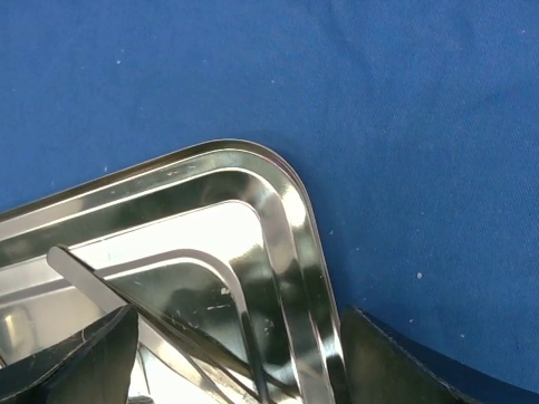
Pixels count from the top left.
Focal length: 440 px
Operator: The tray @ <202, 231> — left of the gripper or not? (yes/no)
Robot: yes
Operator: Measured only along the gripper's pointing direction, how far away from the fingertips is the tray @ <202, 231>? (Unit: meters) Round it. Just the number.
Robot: 0.04
